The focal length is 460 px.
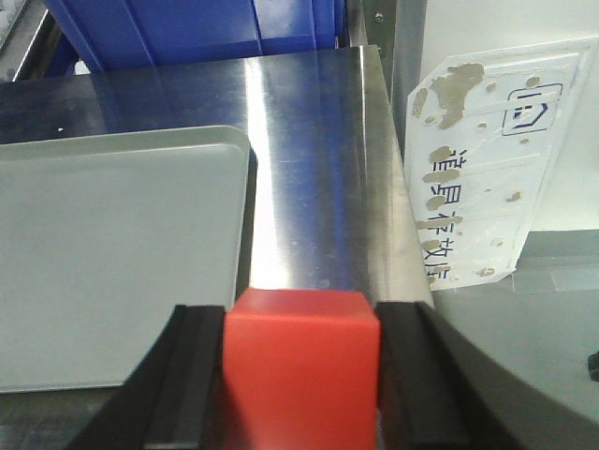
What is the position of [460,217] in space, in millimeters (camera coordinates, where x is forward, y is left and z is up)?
(1018, -354, -21)

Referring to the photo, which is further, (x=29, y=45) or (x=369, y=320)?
(x=29, y=45)

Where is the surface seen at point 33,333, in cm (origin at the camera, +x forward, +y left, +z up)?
(32.6, 18.4, -8.8)

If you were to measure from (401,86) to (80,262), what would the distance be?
63.1cm

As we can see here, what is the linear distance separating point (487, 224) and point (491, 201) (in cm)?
7.2

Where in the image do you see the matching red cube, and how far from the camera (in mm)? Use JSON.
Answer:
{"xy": [301, 370], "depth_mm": 95}

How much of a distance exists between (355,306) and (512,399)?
0.04 m

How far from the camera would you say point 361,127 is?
443mm

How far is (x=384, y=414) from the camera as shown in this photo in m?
0.10

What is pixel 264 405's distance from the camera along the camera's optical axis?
0.10 m

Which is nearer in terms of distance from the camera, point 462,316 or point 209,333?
point 209,333

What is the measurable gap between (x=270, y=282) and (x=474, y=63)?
607 millimetres

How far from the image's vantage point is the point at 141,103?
0.52 meters

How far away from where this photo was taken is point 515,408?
0.227ft

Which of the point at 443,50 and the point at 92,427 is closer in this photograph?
the point at 92,427

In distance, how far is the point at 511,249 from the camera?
111.8 cm

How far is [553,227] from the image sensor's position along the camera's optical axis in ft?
3.65

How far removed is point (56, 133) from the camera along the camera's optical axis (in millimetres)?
498
